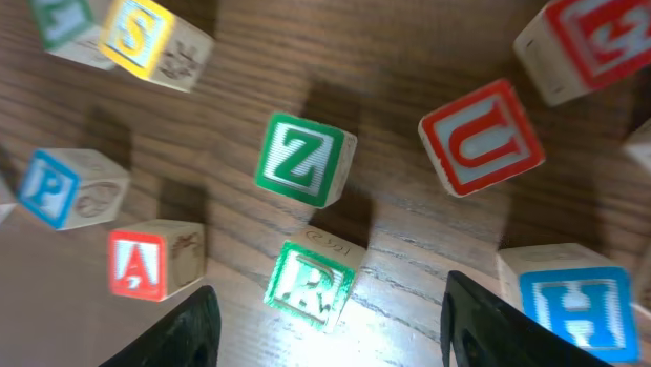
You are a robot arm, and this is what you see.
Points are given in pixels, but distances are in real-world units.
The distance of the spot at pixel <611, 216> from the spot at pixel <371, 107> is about 10 centimetres.
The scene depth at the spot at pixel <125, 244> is 15 centimetres.
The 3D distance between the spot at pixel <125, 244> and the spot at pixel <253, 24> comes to 12 centimetres.
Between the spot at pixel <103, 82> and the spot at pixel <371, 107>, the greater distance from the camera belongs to the spot at pixel <103, 82>.
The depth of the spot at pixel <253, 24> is 16 centimetres.
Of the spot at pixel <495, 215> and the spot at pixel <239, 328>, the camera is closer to the spot at pixel <495, 215>.
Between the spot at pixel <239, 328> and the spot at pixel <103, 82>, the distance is 15 centimetres.
